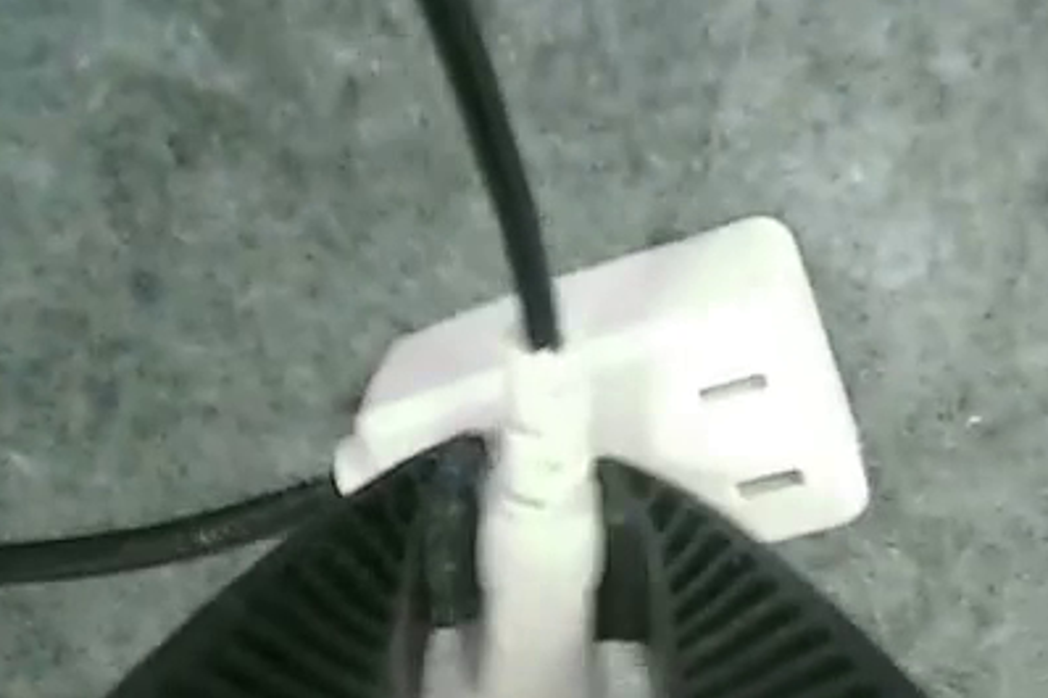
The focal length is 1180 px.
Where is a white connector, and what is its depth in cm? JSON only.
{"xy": [533, 657], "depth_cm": 11.7}
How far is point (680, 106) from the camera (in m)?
0.113
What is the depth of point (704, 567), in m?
0.109
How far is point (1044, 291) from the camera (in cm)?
12.0
